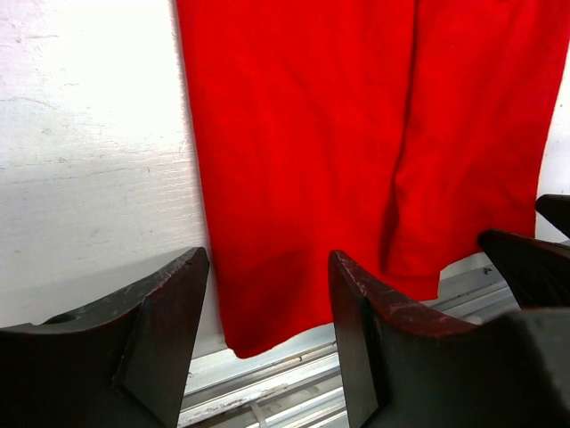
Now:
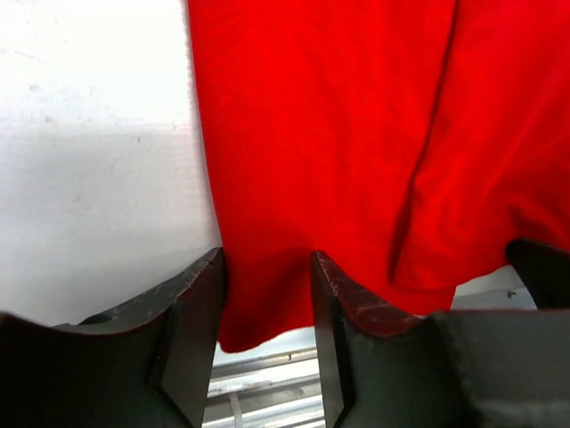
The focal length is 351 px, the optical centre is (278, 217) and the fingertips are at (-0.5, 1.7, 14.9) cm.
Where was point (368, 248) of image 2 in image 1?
[361, 243]
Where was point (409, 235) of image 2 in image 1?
[398, 228]
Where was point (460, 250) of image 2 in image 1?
[440, 238]
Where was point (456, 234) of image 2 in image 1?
[436, 224]
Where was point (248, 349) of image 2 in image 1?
[259, 354]
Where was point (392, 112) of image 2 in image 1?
[370, 119]
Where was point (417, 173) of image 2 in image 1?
[397, 172]
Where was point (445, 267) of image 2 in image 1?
[430, 255]
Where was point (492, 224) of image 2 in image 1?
[464, 210]
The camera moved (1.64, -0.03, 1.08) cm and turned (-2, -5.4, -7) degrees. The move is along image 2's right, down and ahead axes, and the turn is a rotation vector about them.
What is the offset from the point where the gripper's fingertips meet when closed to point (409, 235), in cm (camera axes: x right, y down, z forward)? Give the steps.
Same point in image 1: (398, 228)
Lens distortion: small
Corrected for the turn = (398, 228) rotated by (2, 5.4, 7) degrees = (434, 233)
Shift in x = 434 - 409 = 25 px
Pixels from centre = 434 - 278 = 156 px
Depth = (focal length * move right - pixels from centre * move ahead) / shift = (351 * 1.64 - 156 * 1.08) / 25 = (575.64 - 168.48) / 25 = 407.16 / 25 = 16.3 cm
Right of the camera = (x - centre x) * depth / focal length = (409 - 278) * 16.3 / 351 = 6.1 cm
Down from the camera = (y - centre y) * depth / focal length = (235 - 217) * 16.3 / 351 = 0.8 cm
From the fingertips = (right, down, depth) - fingertips = (6.1, 0.8, 16.3) - (-0.5, 1.7, 14.9) = (6.6, -0.9, 1.4) cm
Between the fingers? no
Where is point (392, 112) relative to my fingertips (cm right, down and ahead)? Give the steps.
Same point in image 1: (370, 119)
Lens distortion: small
Corrected for the turn = (370, 119) rotated by (2, 5.4, 7) degrees = (420, 117)
Shift in x = 420 - 392 = 28 px
Pixels from centre = 420 - 278 = 142 px
Depth = (focal length * move right - pixels from centre * move ahead) / shift = (351 * 1.64 - 142 * 1.08) / 28 = (575.64 - 153.36) / 28 = 422.28 / 28 = 15.1 cm
Right of the camera = (x - centre x) * depth / focal length = (392 - 278) * 15.1 / 351 = 4.9 cm
Down from the camera = (y - centre y) * depth / focal length = (112 - 217) * 15.1 / 351 = -4.5 cm
From the fingertips = (right, down, depth) - fingertips = (4.9, -4.5, 15.1) - (-0.5, 1.7, 14.9) = (5.4, -6.2, 0.2) cm
Between the fingers? no
